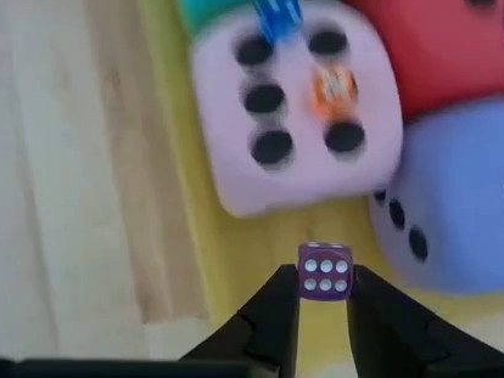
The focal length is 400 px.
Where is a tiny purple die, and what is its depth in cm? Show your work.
Position in the image: (324, 258)
Edge pixels: (325, 243), (325, 300)
Span in pixels = 300 - 243 = 57 px
Real span ≈ 1.4 cm
Distance = focal length × real span / span in pixels = 400 × 1.4 / 57 = 9.8 cm
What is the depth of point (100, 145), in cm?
22.3
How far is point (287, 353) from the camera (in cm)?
7.0
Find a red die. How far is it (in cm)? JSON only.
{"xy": [468, 39], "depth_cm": 16.9}
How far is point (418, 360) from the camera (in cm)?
6.0
